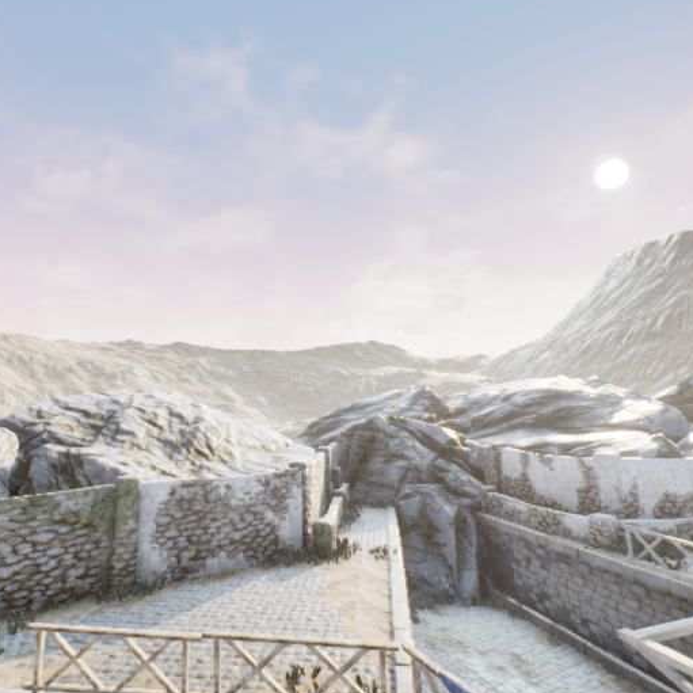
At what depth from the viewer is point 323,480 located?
69.3 ft

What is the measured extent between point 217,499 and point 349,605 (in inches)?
212

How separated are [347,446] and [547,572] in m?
12.6

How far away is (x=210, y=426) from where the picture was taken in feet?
77.8

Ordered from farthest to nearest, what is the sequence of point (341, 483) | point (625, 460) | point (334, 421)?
point (334, 421), point (341, 483), point (625, 460)

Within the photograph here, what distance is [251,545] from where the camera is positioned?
582 inches

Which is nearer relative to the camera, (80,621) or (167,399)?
(80,621)

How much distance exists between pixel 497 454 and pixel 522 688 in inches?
395

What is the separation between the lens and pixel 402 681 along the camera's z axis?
8.36 meters

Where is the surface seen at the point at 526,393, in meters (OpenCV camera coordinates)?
(13.52, 3.74, 34.08)

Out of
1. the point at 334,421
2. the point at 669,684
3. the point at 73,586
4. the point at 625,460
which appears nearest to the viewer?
the point at 73,586

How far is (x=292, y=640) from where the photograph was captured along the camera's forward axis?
7.66 metres

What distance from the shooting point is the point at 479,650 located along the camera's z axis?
15919mm

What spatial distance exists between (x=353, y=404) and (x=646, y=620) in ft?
77.0

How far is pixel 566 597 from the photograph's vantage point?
16.9 metres

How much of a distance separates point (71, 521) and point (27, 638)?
114 inches

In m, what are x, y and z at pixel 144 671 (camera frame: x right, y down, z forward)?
(-4.13, 6.64, 8.77)

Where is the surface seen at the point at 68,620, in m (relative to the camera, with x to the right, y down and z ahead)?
(-7.17, 7.08, 10.92)

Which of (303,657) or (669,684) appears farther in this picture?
(669,684)

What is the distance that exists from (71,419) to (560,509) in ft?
73.6

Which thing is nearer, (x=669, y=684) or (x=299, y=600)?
(x=299, y=600)

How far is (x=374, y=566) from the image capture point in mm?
14689

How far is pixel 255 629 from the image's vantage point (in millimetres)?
10481
